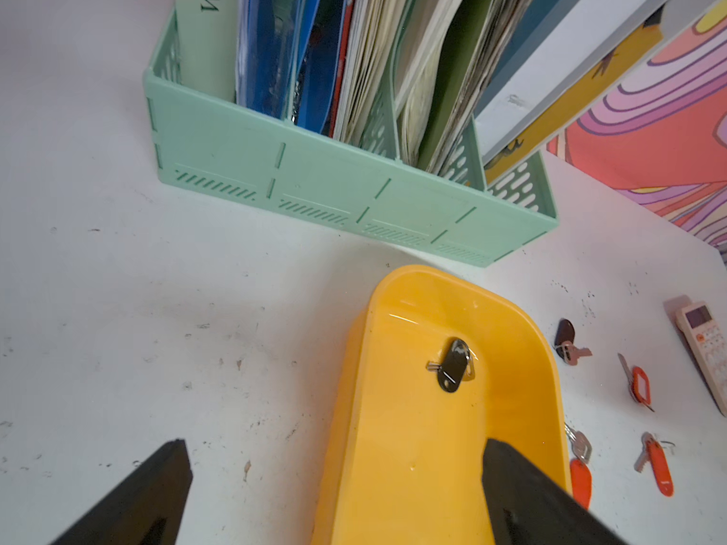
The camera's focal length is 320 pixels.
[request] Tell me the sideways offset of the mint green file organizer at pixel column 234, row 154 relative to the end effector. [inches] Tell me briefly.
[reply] 3 inches to the left, approximately.
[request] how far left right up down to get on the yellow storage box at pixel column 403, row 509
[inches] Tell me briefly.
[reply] 2 inches to the right and 6 inches down.
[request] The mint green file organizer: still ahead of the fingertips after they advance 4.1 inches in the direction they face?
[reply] Yep
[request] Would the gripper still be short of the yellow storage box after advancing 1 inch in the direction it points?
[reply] Yep
